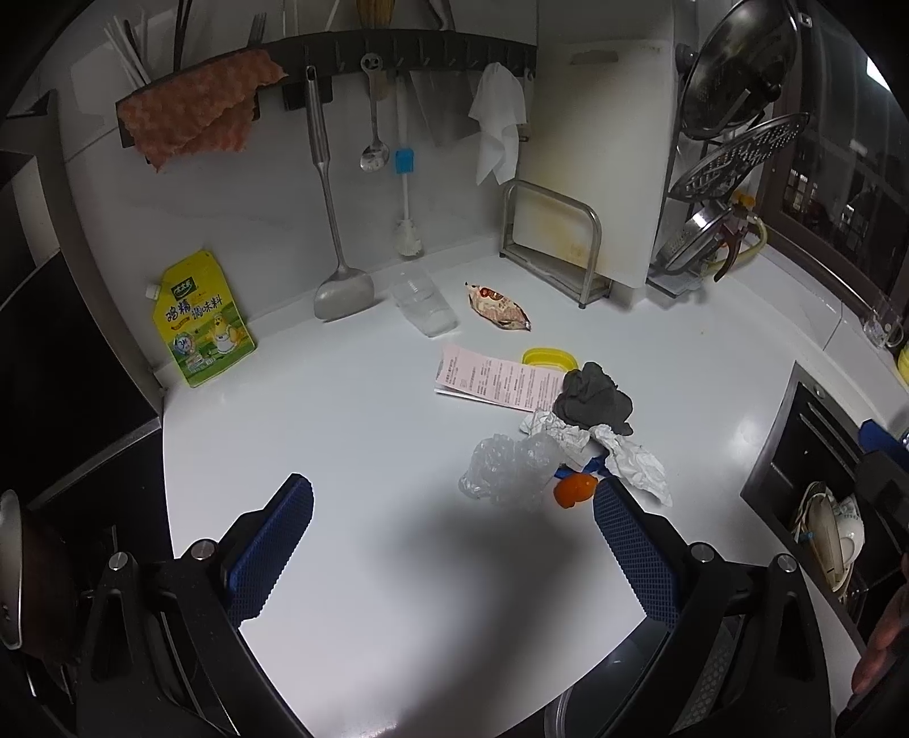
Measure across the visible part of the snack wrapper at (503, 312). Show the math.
True span ≈ 11.6 cm
Edges: (466, 289), (530, 329)
Span in the image = √((530 − 466)² + (329 − 289)²) = 75 px
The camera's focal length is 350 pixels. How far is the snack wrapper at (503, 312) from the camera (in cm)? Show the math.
Depth = focal length × true span ÷ span in the image = 350 × 11.6 ÷ 75 = 54.1 cm
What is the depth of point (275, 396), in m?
0.41
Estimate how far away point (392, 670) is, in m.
0.21
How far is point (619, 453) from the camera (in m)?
0.30
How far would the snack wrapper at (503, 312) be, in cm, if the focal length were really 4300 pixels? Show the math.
Depth = focal length × true span ÷ span in the image = 4300 × 11.6 ÷ 75 = 665.1 cm
